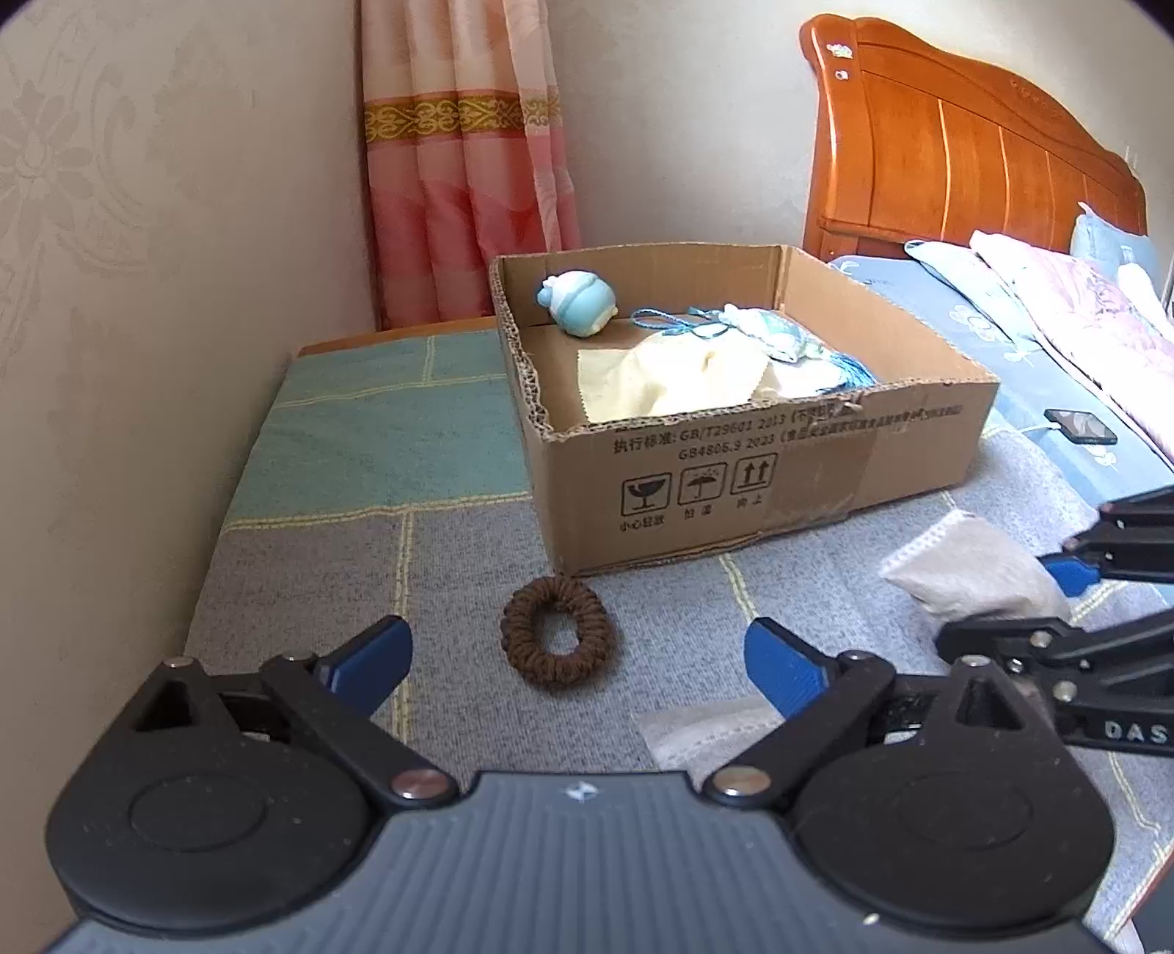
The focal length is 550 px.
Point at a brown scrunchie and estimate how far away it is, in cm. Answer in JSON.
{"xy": [560, 594], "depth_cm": 21.5}
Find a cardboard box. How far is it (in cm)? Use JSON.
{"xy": [646, 488], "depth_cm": 21.1}
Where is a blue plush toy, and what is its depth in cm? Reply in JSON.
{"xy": [580, 299], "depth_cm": 36.1}
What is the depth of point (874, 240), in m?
1.038
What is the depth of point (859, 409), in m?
0.211
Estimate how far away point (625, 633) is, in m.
0.218
